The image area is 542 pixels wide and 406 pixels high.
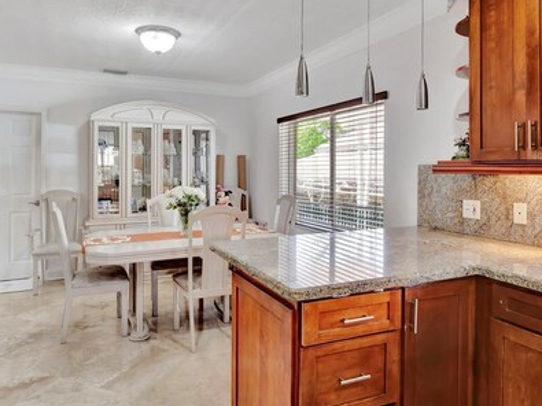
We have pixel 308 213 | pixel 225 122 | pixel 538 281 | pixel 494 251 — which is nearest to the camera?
pixel 538 281

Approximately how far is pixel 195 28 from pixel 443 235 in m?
2.47

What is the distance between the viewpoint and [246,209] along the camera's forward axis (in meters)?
5.49

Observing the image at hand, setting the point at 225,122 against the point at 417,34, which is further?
the point at 225,122

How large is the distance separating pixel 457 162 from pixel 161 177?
3.56 metres

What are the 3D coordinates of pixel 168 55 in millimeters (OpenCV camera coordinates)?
(-1072, -1535, 4161)

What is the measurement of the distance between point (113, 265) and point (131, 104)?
2.20m

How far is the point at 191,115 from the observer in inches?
197

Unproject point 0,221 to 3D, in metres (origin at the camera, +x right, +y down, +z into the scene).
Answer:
(-3.10, 0.21, 4.62)

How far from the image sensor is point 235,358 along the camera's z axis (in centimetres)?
202

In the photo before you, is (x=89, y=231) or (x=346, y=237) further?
(x=89, y=231)

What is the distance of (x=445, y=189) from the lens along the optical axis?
2611 mm

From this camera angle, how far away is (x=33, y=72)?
4549mm

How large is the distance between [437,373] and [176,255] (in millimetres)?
1981

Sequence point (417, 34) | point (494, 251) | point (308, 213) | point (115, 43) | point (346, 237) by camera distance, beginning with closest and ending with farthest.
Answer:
point (494, 251) < point (346, 237) < point (417, 34) < point (115, 43) < point (308, 213)

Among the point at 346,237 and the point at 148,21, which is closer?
the point at 346,237

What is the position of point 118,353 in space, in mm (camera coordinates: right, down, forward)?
(-1092, 1063, 2988)

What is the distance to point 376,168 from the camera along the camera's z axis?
3610mm

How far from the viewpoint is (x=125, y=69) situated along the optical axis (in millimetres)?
4666

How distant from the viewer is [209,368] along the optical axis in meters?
2.83

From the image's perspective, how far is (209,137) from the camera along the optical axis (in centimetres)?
516

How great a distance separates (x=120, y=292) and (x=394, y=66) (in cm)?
281

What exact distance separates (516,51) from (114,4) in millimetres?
2526
